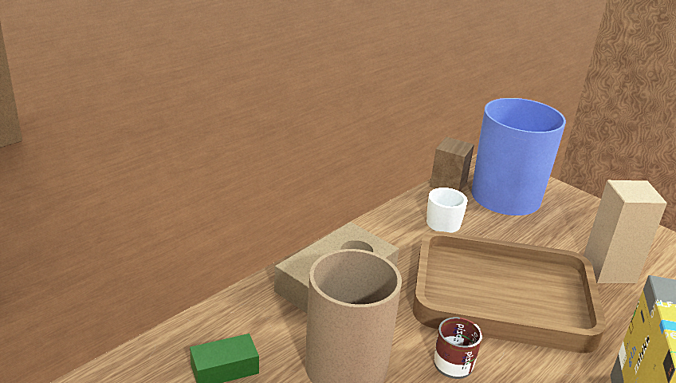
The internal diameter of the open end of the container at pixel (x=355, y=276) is 6.0 cm.
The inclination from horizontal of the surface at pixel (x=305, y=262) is 0 degrees.
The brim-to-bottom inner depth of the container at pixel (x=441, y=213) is 2.7 cm.
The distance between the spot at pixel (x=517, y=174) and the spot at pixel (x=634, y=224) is 13.3 cm.
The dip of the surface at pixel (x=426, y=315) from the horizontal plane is 90 degrees.
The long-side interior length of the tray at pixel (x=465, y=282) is 14.3 cm.
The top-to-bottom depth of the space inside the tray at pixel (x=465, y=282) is 1.2 cm.
